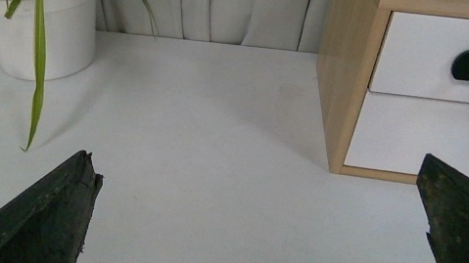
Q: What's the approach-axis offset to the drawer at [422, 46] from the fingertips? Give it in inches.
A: 9.3 inches
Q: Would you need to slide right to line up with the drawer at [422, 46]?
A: Yes
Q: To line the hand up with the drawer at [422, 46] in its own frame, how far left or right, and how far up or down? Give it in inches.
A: Right by 6.8 inches and down by 2.6 inches
